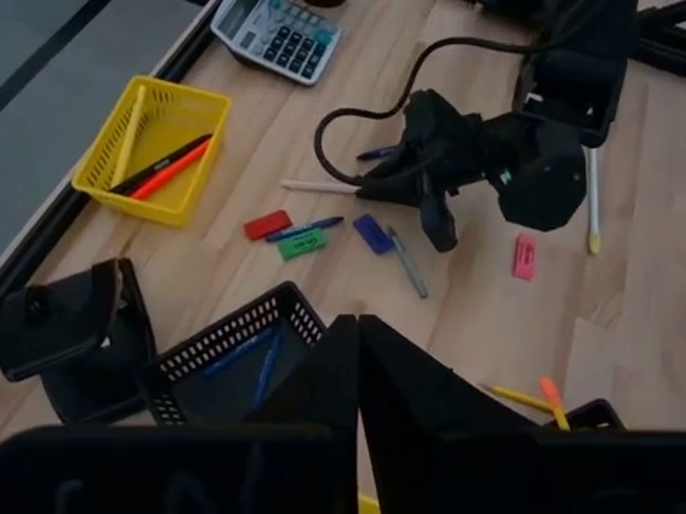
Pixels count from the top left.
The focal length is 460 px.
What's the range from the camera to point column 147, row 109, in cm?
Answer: I'd estimate 51.1 cm.
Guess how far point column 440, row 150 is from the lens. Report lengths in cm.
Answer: 42.2 cm.
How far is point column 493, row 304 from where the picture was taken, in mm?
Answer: The depth is 492 mm.
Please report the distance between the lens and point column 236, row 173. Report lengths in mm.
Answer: The camera is 520 mm from point column 236, row 173.
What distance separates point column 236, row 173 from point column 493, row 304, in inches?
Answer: Approximately 12.4 in.
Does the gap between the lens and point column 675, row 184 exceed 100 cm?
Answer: no
